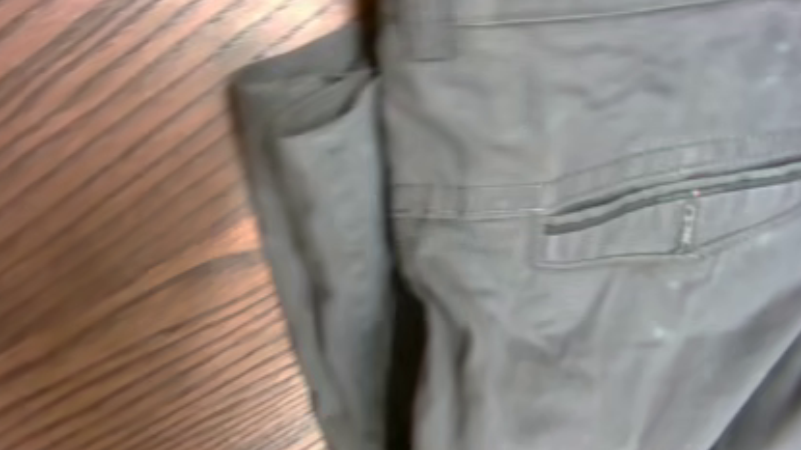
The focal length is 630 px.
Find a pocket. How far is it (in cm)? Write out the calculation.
Pixel: (686, 217)
Endpoints: (688, 172), (702, 252)
Span in pixels = √((702 − 688)² + (252 − 172)²) = 81 px
Real span ≈ 3.3 cm
Depth = focal length × real span ÷ span in pixels = 630 × 3.3 ÷ 81 = 25.7 cm
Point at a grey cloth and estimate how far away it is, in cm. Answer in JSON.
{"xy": [637, 136], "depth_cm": 23.0}
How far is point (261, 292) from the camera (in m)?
0.216
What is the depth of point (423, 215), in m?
0.215
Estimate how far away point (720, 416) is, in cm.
27.5
